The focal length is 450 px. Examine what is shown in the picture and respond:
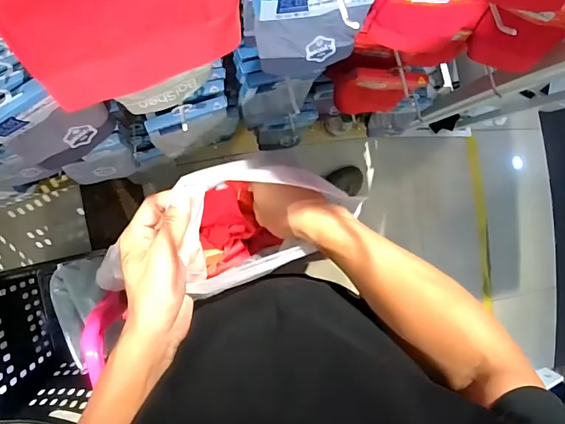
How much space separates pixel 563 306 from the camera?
1.74 m

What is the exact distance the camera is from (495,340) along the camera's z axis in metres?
0.35

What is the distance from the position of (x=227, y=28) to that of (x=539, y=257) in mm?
1888

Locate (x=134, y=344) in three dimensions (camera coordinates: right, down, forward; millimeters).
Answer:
(-118, 105, 338)

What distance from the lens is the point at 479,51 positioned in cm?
58.3

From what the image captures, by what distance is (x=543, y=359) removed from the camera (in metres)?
1.72

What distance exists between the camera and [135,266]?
354mm

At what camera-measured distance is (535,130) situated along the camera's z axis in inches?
66.65

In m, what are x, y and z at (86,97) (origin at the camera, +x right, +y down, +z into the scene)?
(-0.115, -0.074, 0.253)

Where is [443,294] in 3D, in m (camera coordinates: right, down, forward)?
(0.147, 0.067, 0.387)

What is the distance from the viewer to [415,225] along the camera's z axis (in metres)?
1.55

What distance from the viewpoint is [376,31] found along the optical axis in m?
0.55

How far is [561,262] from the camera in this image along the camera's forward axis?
174.2 centimetres
